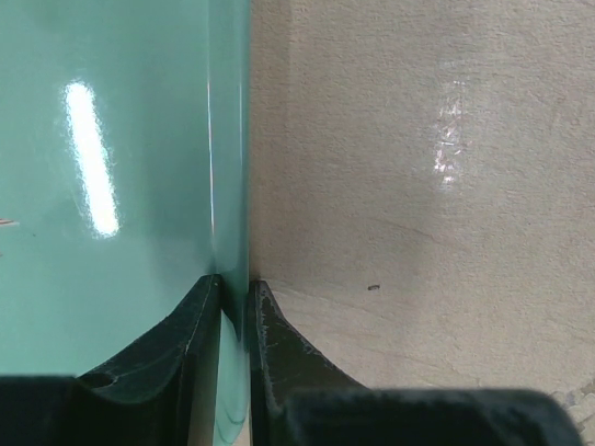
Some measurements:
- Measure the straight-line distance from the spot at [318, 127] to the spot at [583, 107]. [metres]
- 0.070 m.
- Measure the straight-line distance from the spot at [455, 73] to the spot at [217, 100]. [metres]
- 0.063 m.
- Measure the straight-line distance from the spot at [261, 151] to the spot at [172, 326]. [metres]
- 0.056 m.
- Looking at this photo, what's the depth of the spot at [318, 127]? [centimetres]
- 13.0 cm.
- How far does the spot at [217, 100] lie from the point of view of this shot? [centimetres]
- 12.4 cm.
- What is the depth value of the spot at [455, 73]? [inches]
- 4.9 in.
